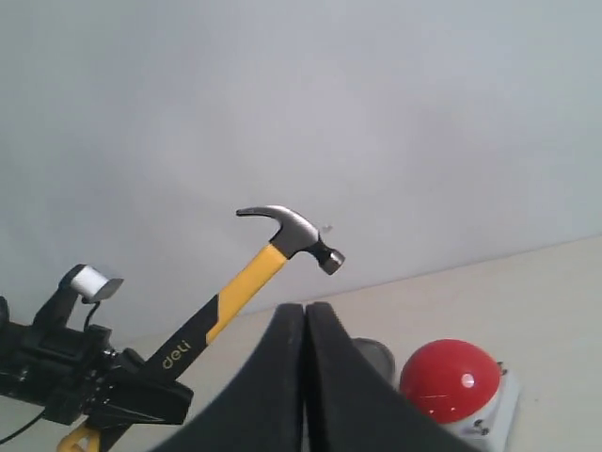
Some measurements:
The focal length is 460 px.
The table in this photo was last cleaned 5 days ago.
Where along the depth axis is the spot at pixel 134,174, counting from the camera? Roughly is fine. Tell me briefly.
I'd say 90 centimeters.

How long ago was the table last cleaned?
5 days ago

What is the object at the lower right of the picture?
A shiny red dome on a pale base

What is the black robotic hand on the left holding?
A hammer

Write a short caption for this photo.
A black robotic hand holds a yellow and black hammer over a pale table with a red domed object on it.

